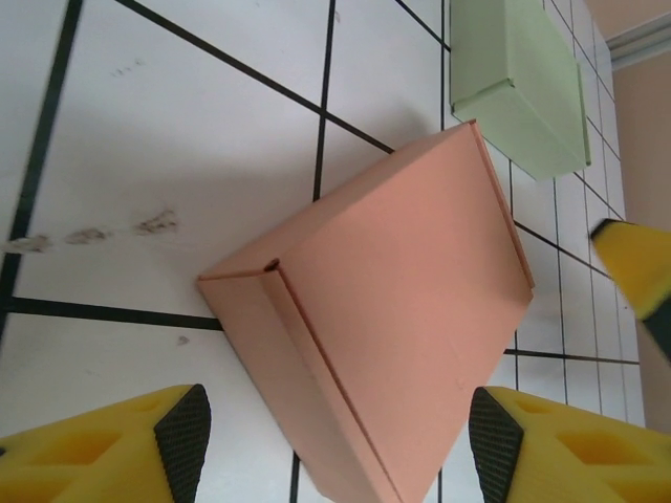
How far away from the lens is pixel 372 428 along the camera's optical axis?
132 mm

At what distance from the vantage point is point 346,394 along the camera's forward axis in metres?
0.126

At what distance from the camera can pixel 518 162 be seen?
336 millimetres

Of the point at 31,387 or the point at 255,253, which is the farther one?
the point at 255,253

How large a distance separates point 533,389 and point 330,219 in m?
0.263

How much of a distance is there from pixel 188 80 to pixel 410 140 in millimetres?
133

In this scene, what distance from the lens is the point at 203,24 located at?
15.3cm

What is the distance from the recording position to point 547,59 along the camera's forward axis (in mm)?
302

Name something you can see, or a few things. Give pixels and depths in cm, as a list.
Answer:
- pink paper box [388,346]: 14.1 cm

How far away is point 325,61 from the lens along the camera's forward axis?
7.74 inches

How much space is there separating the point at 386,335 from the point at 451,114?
19.0 cm

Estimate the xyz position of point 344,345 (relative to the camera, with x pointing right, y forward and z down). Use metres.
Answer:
(0.003, 0.127, 0.028)

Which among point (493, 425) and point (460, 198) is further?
point (460, 198)

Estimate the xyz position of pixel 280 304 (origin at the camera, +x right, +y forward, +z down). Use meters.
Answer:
(-0.015, 0.115, 0.014)

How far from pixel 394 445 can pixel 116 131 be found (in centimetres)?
13.5

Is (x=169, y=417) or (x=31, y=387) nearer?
(x=169, y=417)

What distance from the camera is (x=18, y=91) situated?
111 mm

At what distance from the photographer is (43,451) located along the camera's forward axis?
65mm
